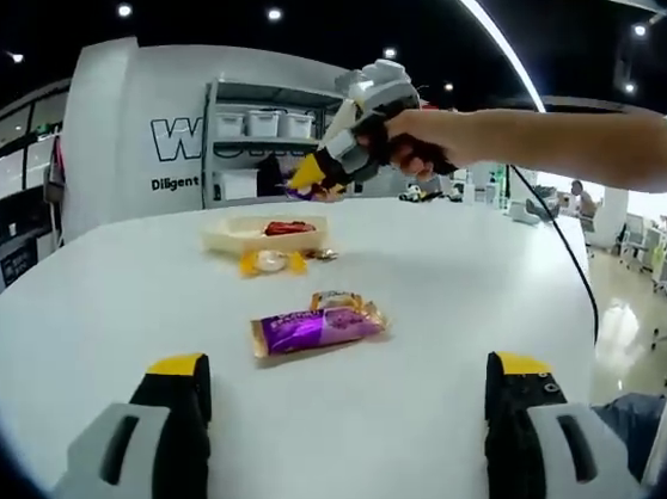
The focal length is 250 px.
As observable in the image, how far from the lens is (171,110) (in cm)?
190.7

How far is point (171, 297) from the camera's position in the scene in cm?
20.8

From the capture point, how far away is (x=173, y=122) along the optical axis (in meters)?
1.965

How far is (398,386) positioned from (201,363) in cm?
10.0

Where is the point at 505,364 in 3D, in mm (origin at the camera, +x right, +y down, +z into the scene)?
(67, 46, 75)

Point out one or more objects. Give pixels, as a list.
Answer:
- shallow cream tray [259,236]

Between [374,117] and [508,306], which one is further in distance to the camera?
[374,117]

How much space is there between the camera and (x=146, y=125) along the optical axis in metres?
1.784

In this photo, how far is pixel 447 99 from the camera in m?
3.788

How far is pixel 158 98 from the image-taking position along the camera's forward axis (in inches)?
69.63

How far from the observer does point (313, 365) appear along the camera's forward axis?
0.138 metres

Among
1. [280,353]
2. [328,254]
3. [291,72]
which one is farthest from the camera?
[291,72]

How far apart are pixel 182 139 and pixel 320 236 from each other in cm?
256.8

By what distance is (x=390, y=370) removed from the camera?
0.434 ft

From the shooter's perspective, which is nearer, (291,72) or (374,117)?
(374,117)

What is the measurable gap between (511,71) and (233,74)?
13.797 feet

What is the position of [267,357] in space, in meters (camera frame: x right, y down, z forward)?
(-0.042, 0.067, 0.143)

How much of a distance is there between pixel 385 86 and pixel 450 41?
12.333 ft
